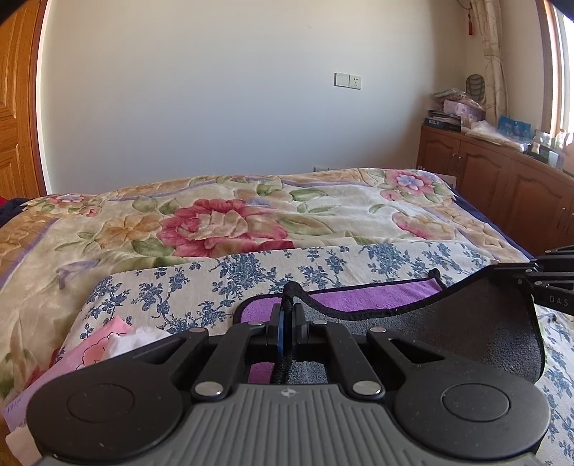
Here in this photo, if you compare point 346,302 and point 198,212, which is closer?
point 346,302

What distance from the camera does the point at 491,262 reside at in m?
0.393

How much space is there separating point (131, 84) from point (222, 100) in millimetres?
537

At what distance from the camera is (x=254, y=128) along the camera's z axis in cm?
135.0

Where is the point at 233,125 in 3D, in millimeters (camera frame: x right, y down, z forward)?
(-305, -665, 1317)

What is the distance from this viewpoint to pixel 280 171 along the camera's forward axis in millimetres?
1507

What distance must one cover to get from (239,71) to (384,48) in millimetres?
895

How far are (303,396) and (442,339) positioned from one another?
0.182 m

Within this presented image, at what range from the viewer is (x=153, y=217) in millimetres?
543

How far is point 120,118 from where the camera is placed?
1.124 metres

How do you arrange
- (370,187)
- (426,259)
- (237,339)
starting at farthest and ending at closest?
(370,187)
(426,259)
(237,339)

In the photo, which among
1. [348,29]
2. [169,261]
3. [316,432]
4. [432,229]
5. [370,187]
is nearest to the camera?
[316,432]

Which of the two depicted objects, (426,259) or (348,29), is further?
(348,29)

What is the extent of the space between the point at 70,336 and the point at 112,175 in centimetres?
140.7

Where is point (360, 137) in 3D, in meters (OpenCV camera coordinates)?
(0.434, -0.677, 1.497)

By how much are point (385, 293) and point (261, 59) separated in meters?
1.379

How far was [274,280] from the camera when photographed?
349mm

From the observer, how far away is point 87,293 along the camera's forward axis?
1.012 ft

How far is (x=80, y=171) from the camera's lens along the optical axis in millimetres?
1189

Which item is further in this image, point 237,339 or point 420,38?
point 420,38

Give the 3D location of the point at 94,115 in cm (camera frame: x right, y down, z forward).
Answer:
(-109.4, -74.7, 106.0)

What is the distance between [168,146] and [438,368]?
1532mm

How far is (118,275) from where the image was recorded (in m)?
0.334
